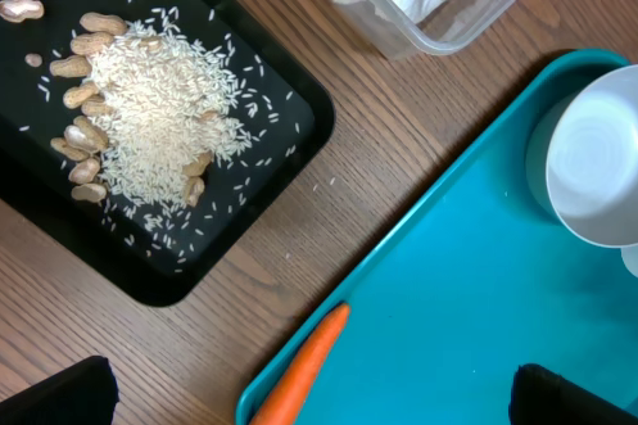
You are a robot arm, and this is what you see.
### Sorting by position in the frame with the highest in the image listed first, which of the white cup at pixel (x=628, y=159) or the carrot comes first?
the white cup

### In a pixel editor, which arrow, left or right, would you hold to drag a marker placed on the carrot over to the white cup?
right

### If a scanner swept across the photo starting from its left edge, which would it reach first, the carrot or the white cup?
the carrot

